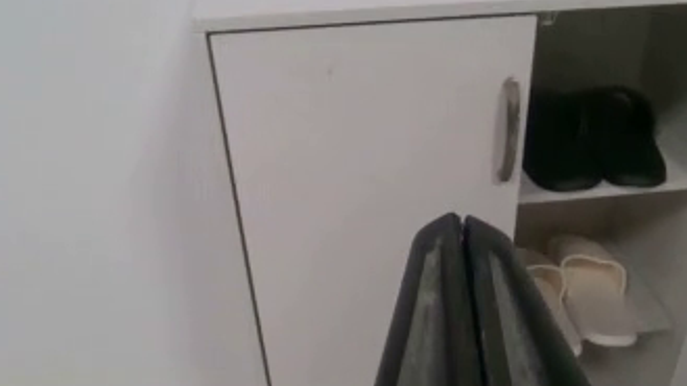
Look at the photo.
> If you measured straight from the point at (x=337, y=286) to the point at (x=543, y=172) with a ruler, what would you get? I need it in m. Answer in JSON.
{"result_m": 0.239}
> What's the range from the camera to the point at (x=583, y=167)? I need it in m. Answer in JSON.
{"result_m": 0.670}
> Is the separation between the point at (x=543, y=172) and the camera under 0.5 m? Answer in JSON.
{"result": false}
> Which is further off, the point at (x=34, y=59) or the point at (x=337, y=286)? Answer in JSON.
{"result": "point at (x=34, y=59)"}
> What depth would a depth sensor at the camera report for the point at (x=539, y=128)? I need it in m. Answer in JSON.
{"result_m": 0.706}
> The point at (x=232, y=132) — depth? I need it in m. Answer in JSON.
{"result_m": 0.530}
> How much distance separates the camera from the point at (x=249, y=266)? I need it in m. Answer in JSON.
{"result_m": 0.591}
